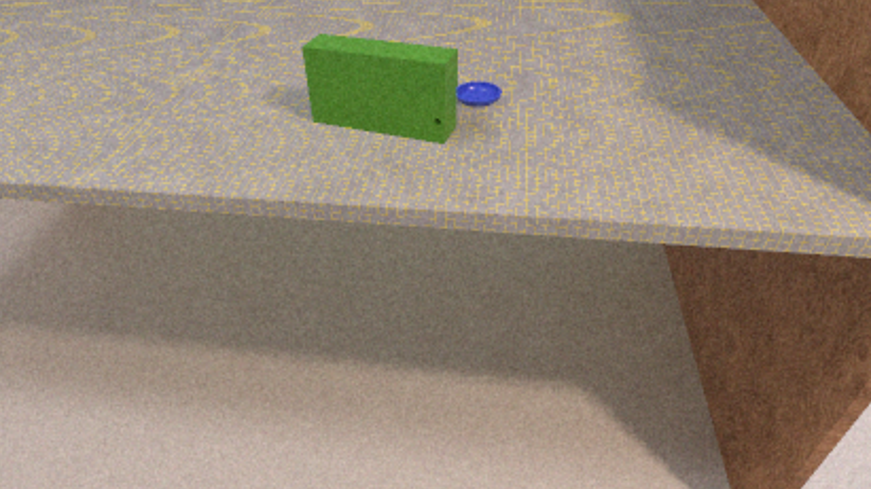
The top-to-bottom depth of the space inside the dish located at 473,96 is 0.9 centimetres.
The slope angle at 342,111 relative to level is 90 degrees.
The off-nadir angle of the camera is 50 degrees.
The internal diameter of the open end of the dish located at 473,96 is 6.3 centimetres.
